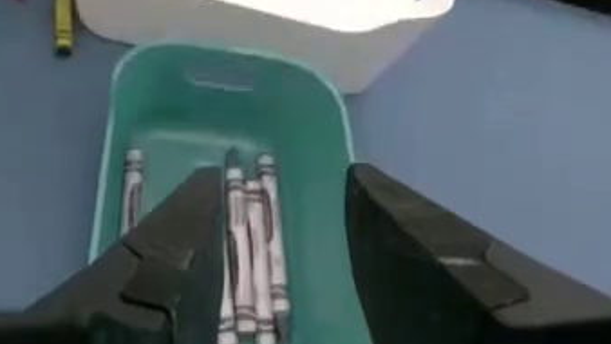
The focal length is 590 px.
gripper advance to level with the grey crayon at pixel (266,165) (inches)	6.6
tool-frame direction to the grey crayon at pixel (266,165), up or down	down
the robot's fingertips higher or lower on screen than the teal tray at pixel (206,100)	lower
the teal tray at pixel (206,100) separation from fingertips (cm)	17.8
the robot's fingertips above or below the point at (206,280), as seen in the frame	above
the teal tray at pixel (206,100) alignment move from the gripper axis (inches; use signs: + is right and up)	-0.7, -1.8
